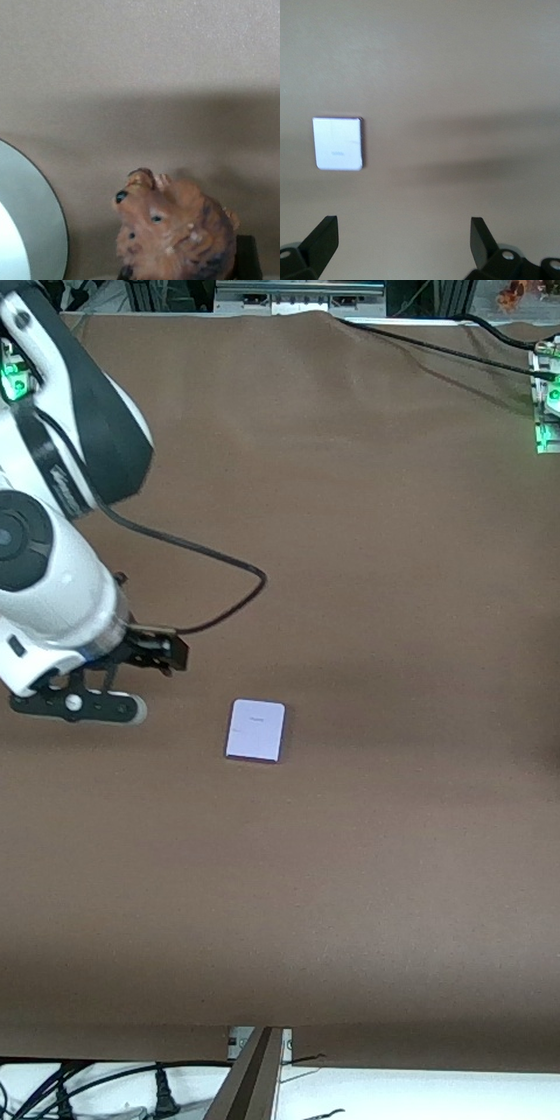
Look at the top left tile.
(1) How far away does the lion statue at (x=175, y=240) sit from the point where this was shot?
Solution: Approximately 11.5 cm.
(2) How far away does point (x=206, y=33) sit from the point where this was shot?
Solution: Approximately 17.6 cm.
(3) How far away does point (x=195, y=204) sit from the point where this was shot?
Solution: Approximately 12.8 cm.
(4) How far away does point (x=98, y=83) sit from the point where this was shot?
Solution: Approximately 19.3 cm.
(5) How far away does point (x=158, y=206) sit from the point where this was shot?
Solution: Approximately 12.2 cm.
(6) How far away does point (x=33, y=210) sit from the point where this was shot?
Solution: Approximately 19.7 cm.
